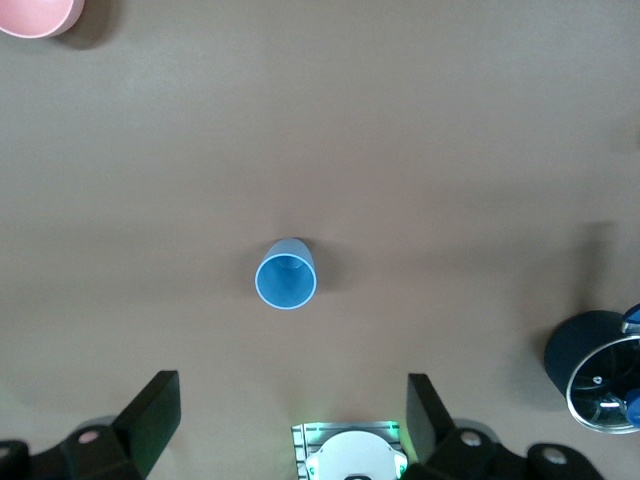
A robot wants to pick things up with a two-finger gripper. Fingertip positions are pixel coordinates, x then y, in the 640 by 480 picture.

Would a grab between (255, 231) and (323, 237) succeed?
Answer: No

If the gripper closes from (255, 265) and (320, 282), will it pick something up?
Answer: Yes

